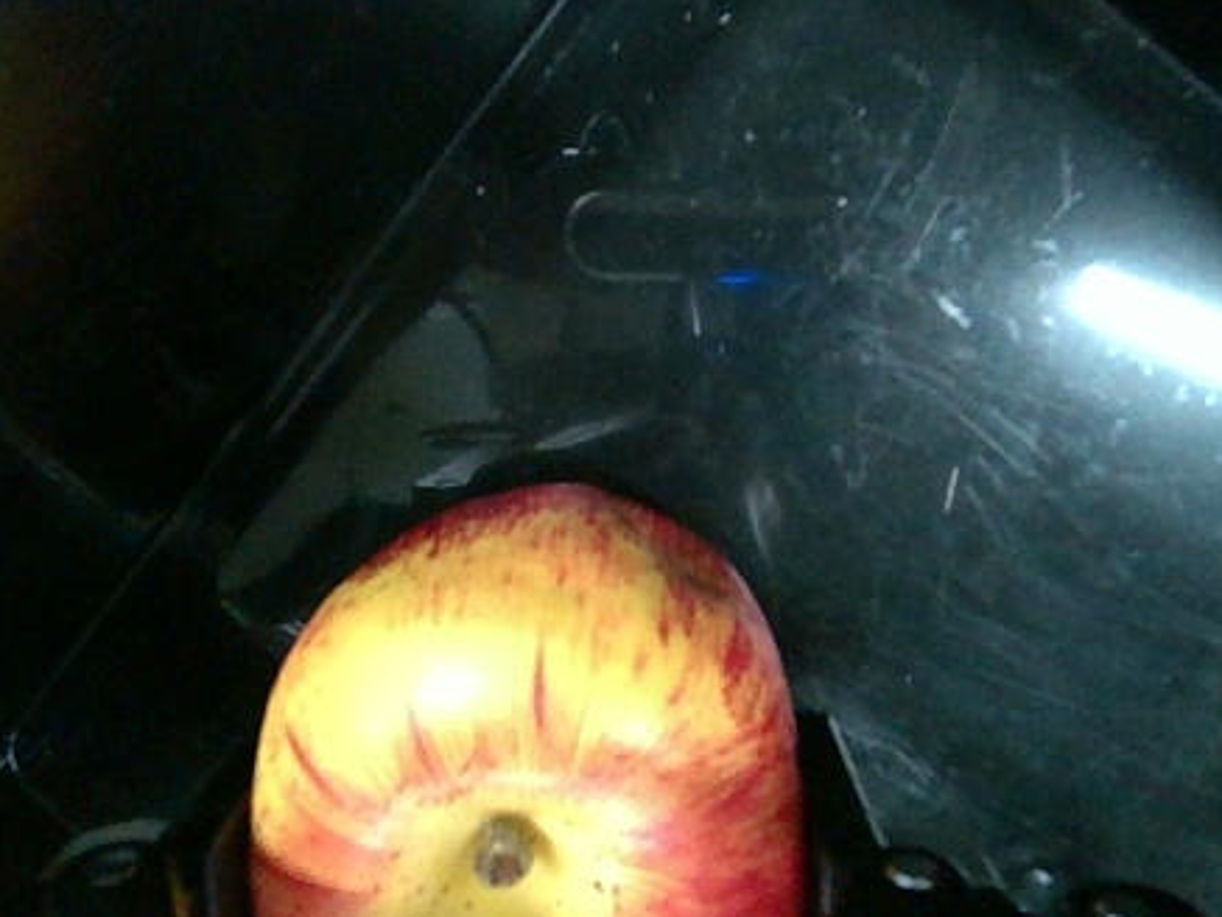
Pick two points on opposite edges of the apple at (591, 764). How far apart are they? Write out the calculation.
Real size ≈ 6.2 cm
Edges: (255, 764), (798, 764)
Apparent size = 798 − 255 = 543 px
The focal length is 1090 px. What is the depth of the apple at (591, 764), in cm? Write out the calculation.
Distance = focal length × real size / apparent size = 1090 × 6.2 / 543 = 12.4 cm
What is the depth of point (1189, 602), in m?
0.17
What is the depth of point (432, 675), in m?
0.12
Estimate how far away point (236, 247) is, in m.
0.13
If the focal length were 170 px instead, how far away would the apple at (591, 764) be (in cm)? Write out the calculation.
Distance = focal length × real size / apparent size = 170 × 6.2 / 543 = 1.9 cm
